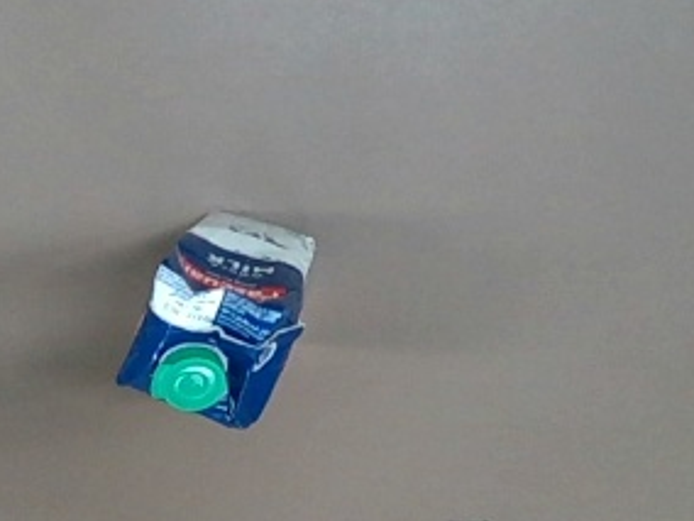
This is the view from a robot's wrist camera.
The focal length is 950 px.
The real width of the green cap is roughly 1.3 inches.
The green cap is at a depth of 17.0 inches.
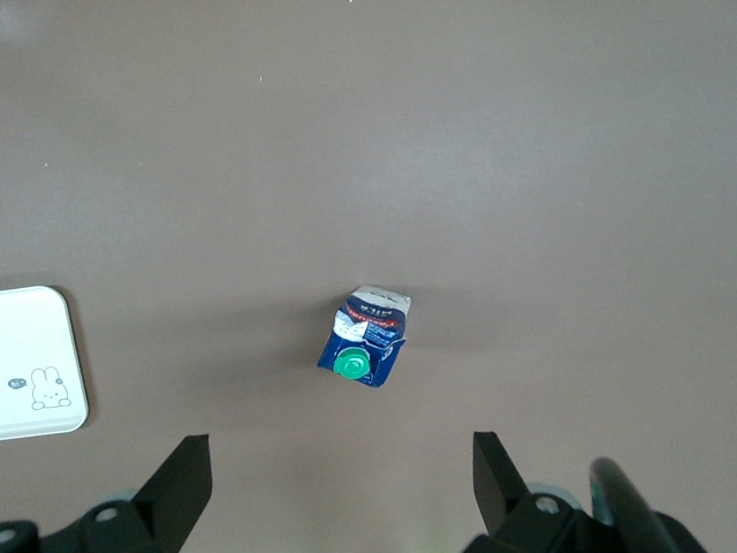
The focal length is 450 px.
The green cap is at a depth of 17.1 inches.
